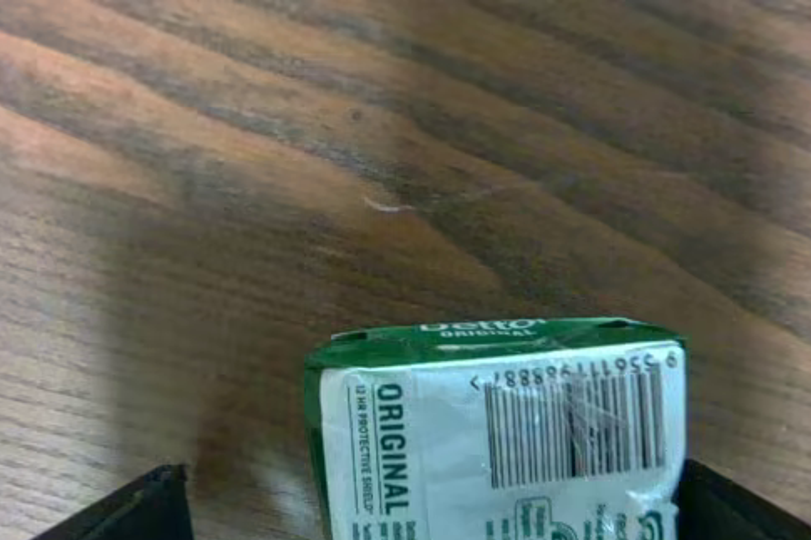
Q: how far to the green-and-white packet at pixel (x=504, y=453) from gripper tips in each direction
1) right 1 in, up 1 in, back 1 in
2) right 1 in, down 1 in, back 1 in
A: 1) right 1 in, up 1 in, back 1 in
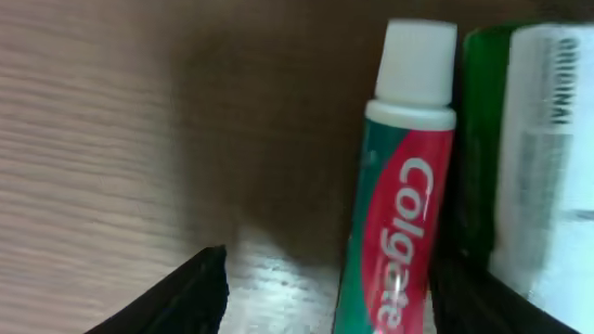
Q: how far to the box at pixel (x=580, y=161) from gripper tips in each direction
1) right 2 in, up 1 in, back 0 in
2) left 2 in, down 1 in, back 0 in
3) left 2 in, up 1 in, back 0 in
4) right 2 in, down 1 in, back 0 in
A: 1) right 2 in, up 1 in, back 0 in
